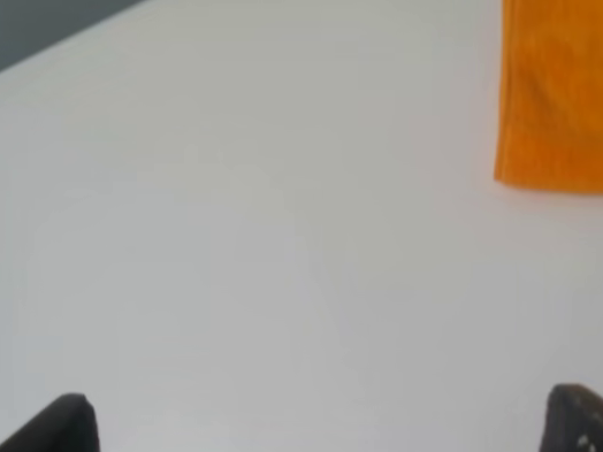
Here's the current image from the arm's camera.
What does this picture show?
A close view of a smooth, pale surface with a piece of orange fabric at the upper right, a grey area in the upper left corner and dark gripper tips in the two bottom corners.

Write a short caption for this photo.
An orange cloth lies at the edge of a plain pale surface.

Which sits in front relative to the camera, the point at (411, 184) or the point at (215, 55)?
the point at (411, 184)

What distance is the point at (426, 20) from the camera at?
0.492 m

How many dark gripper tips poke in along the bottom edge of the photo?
Two

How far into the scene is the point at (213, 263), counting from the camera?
0.451 m

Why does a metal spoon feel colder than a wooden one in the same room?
Metal conducts heat away from your hand faster than wood does.

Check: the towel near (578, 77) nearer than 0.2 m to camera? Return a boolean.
false

